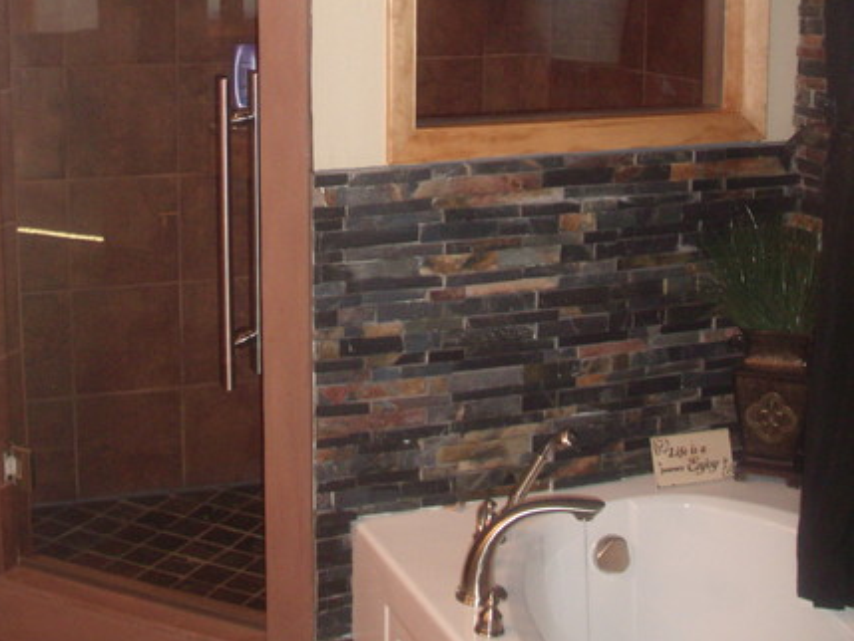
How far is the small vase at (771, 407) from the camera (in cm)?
279.7
